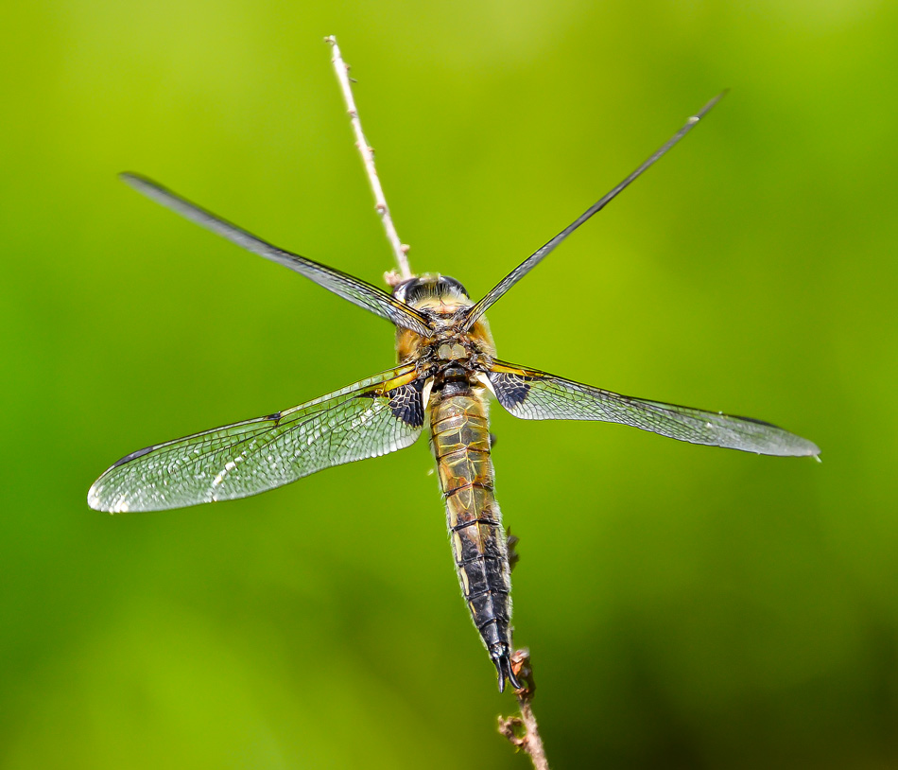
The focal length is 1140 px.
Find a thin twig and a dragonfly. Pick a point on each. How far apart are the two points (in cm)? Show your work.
Thin twig: pixel (370, 166), depth ≈ 11.6 cm
Dragonfly: pixel (417, 406), depth ≈ 10.8 cm
Difference in the image plane ≈ 2.5 cm
Depth difference = 11.6 − 10.8 = 0.8 cm
Total distance = √(difference in the image plane² + depth difference²) = √(2.5² + 0.8²) = 2.6 cm
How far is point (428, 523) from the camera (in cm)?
15.2
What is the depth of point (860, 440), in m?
0.153
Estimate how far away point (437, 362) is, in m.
0.109
